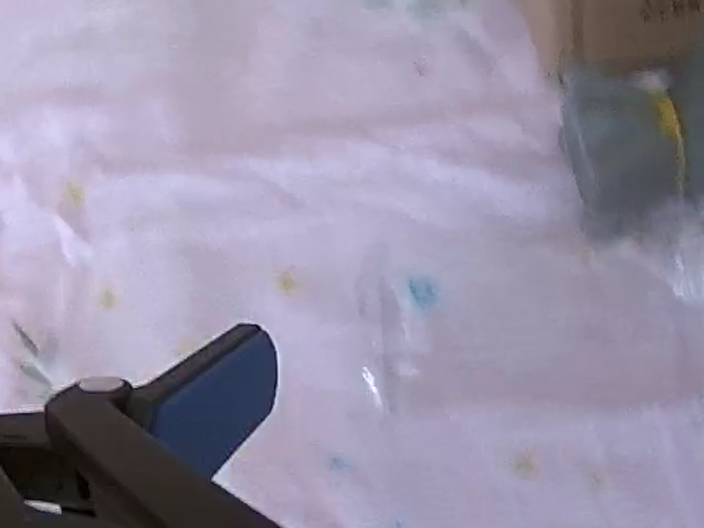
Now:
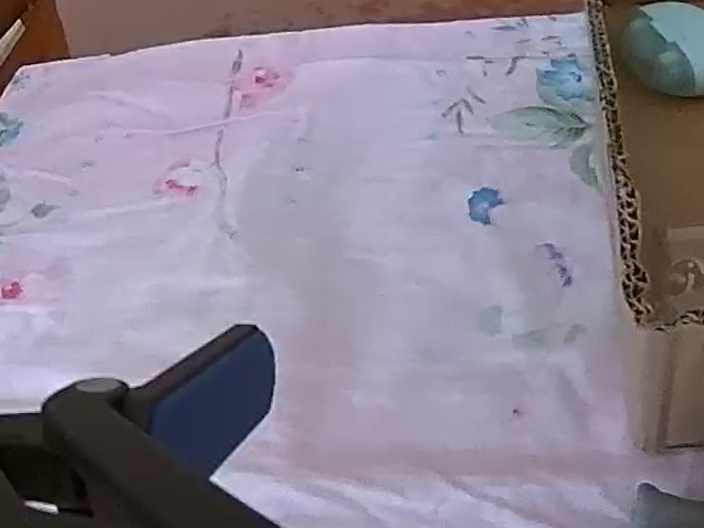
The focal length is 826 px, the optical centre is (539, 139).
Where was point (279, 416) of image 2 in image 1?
[173, 118]
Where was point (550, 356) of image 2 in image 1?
[446, 17]
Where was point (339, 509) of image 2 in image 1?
[248, 189]
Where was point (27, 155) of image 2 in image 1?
out of view
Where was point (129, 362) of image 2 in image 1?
[14, 110]
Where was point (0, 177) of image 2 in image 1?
out of view
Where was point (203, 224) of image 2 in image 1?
out of view
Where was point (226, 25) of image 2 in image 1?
out of view
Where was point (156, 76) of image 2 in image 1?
out of view
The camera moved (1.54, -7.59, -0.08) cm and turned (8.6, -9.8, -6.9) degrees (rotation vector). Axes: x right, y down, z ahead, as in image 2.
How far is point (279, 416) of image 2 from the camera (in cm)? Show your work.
In image 1: (173, 118)
Lens distortion: too large to triangulate
Depth ≈ 26.4 cm
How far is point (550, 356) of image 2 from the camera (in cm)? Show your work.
In image 1: (446, 17)
Lens distortion: small
With the camera's turn undone = (446, 17) rotated by (-8.6, 9.8, 6.9) degrees = (596, 140)
Disparity in y = 140 - 356 = -216 px
Pixels from centre = 140 - 139 = 1 px
Depth = (focal length * move down - pixels from centre * move ahead) / disparity = (826 * (-7.59) - 1 * (-0.08)) / (-216) = (-6269.34 - (-0.08)) / (-216) = -6269.26 / (-216) = 29.0 cm
